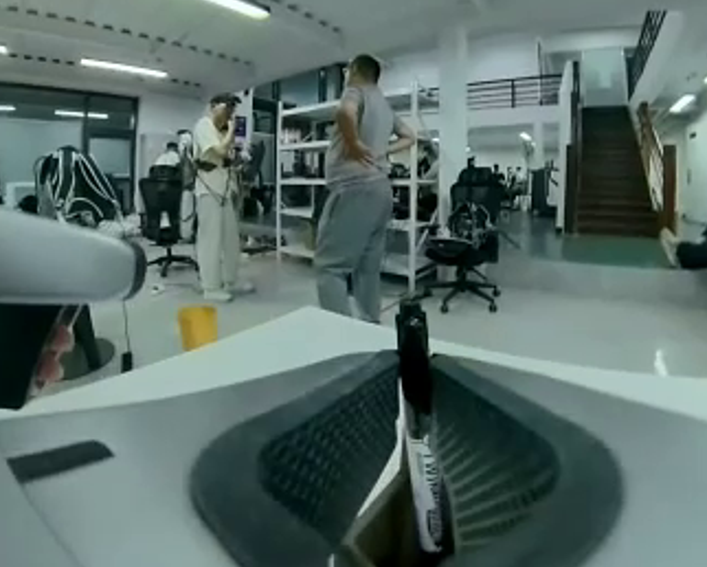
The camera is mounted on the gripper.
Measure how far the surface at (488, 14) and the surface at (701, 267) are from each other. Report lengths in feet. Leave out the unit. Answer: 9.9
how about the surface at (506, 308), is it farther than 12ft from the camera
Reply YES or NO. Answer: NO
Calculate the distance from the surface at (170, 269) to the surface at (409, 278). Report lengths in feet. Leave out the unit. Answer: 9.5
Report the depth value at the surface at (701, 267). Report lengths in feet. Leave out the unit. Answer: 6.0
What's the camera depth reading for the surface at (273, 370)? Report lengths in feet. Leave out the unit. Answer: 1.6
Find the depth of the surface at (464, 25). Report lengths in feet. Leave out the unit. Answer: 8.1
